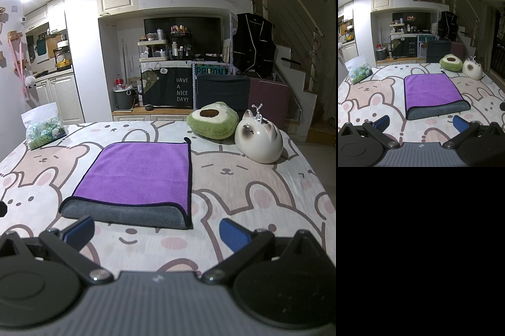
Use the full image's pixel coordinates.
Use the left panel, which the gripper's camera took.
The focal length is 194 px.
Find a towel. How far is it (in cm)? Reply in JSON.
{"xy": [135, 177], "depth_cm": 49.6}
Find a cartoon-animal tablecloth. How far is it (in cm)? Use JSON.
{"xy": [249, 195], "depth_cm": 42.2}
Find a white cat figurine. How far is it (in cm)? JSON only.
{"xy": [259, 139], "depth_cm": 48.1}
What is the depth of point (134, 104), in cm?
240.2
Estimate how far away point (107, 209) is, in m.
0.401
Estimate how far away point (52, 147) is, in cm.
69.0
